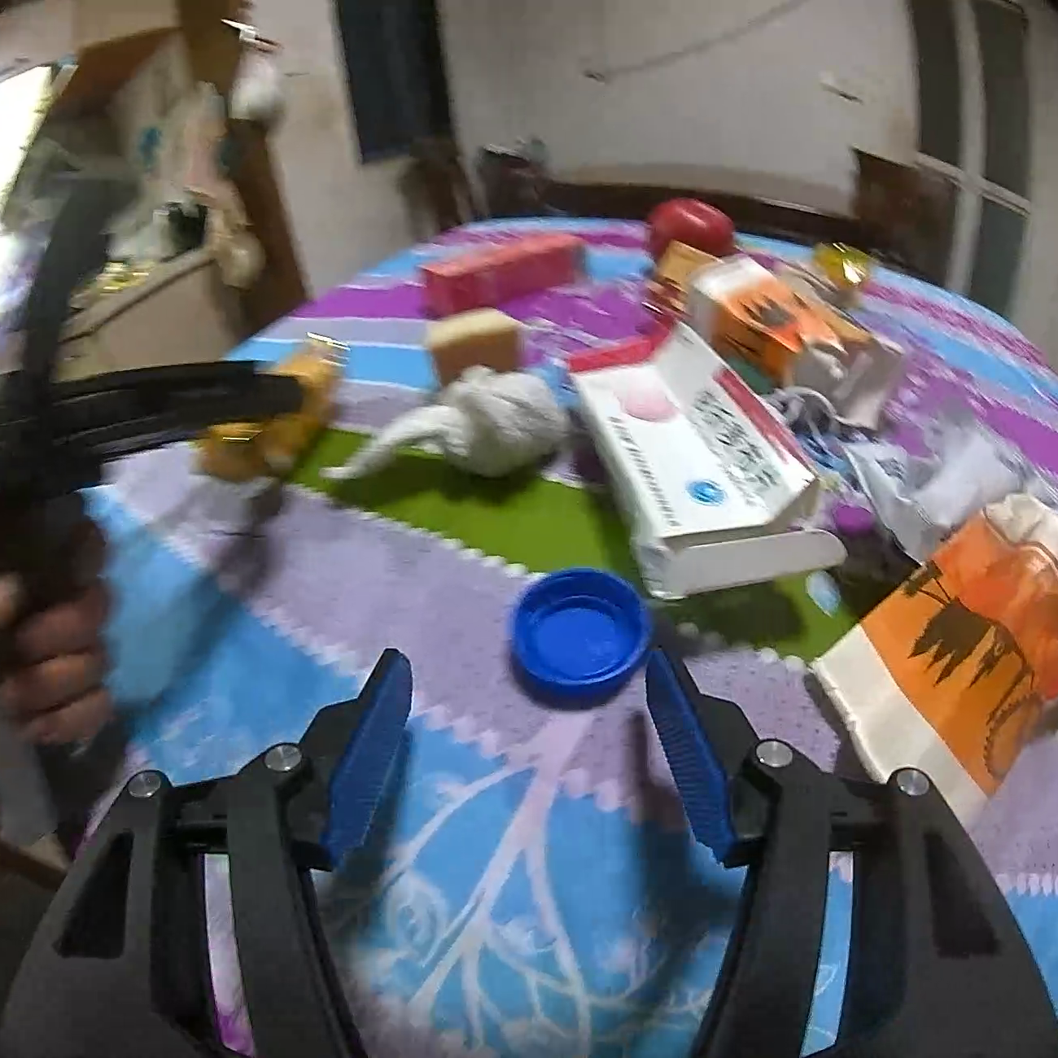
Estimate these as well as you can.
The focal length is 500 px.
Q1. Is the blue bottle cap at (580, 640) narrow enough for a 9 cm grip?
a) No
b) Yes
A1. b)

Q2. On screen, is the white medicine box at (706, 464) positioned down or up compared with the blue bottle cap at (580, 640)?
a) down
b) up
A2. b)

